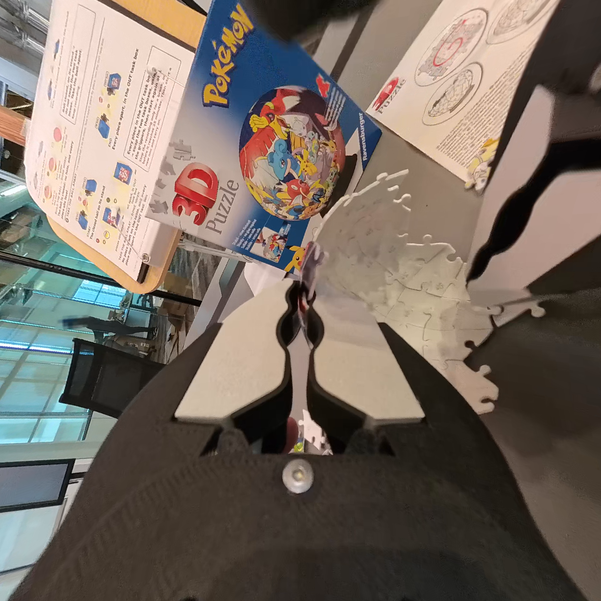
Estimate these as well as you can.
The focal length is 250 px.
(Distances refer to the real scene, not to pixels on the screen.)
straight-line distance the spot at pixel [357, 57] to the spot at pixel [569, 75] ... 0.428 m.
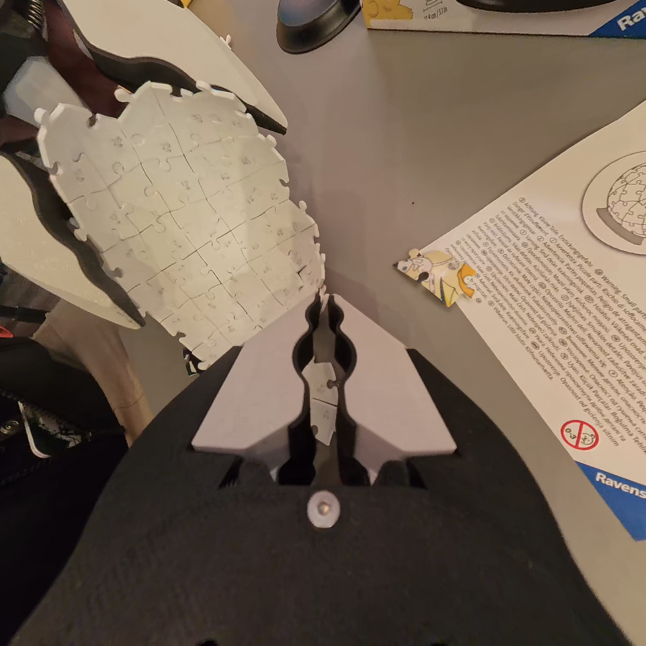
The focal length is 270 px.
straight-line distance the spot at pixel [610, 17] to the spot at pixel [639, 8] ... 0.010 m.
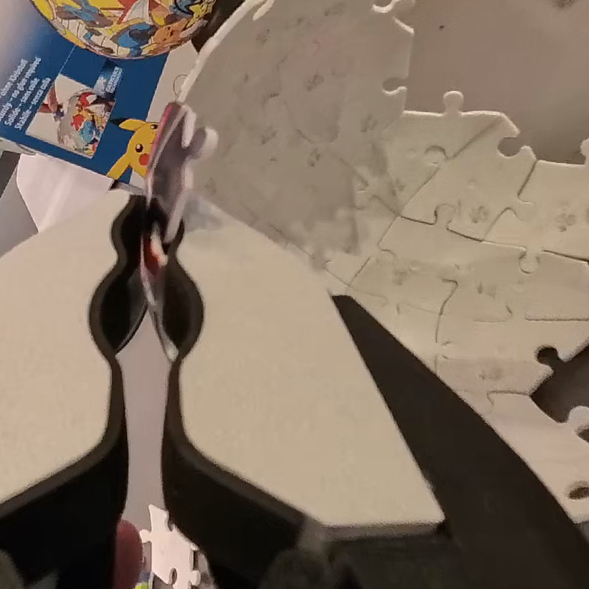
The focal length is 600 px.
straight-line distance the spot at pixel [425, 353] to the spot at pixel [234, 146] ... 0.084 m.
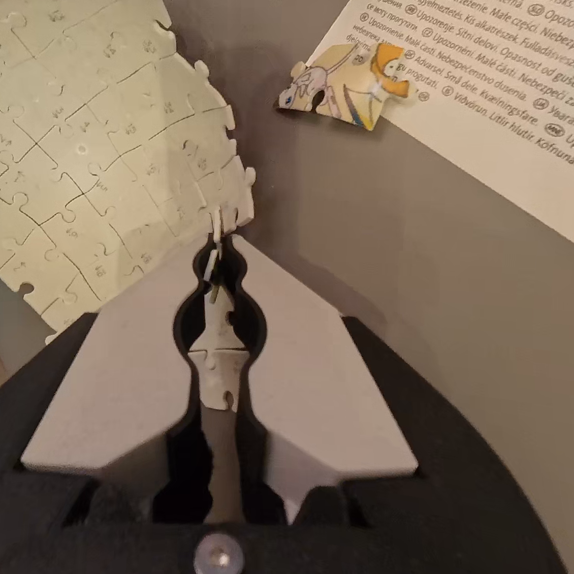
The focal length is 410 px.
straight-line distance the spot at pixel [493, 166] to the spot at pixel [2, 41] ... 0.139 m.
